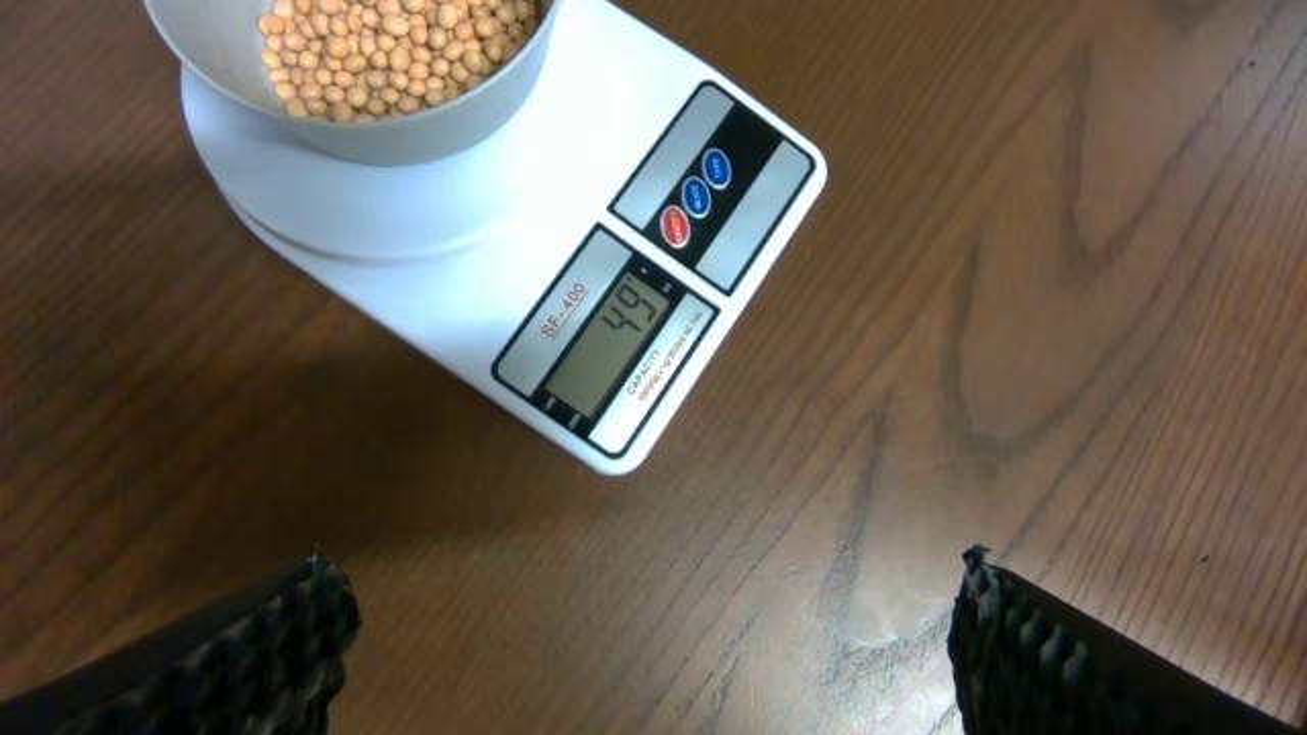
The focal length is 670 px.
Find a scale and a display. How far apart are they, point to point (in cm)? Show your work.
Scale: at (560, 254), depth: about 23.6 cm
Display: at (623, 325), depth: about 23.7 cm
Offset in the image plane: about 3.4 cm
Depth offset = 23.7 - 23.6 = 0.1 cm
Total distance = sqrt(offset in the image plane^2 + depth offset^2) = sqrt(3.4^2 + 0.1^2) = 3.4 cm
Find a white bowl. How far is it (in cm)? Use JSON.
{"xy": [211, 33], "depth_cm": 18.8}
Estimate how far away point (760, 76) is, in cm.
28.1
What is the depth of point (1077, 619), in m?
0.08
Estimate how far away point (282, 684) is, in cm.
8.3
